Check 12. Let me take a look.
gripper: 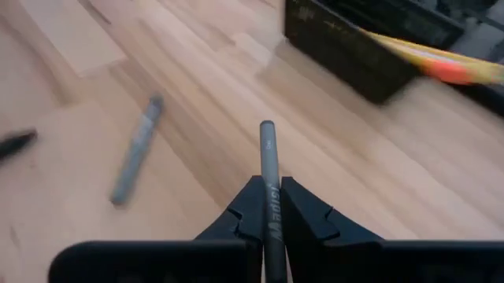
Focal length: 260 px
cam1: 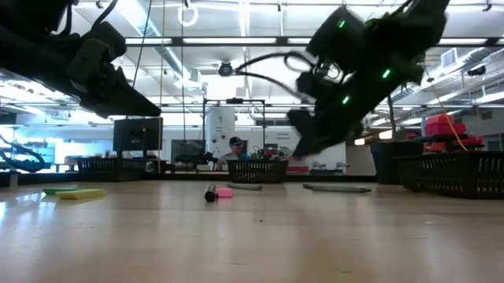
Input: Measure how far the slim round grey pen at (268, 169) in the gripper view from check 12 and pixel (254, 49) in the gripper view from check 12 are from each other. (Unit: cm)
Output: 18.4
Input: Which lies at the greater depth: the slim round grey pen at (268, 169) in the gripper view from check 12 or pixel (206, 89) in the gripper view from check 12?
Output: pixel (206, 89) in the gripper view from check 12
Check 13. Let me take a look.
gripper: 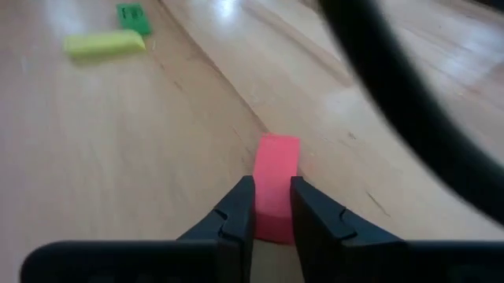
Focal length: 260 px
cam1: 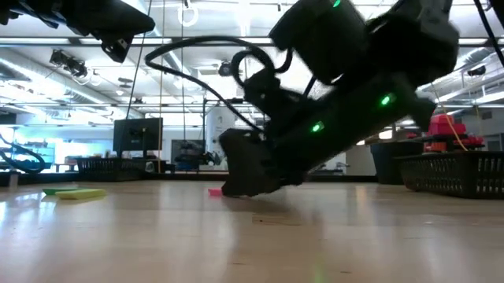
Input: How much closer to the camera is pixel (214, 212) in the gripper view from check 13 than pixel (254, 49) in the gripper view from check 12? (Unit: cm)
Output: 18.2
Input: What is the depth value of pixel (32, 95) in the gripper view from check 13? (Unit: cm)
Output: 14.3
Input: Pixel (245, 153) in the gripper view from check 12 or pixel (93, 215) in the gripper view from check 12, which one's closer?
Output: pixel (93, 215) in the gripper view from check 12
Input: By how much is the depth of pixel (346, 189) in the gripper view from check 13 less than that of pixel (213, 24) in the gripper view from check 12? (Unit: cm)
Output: 14.9
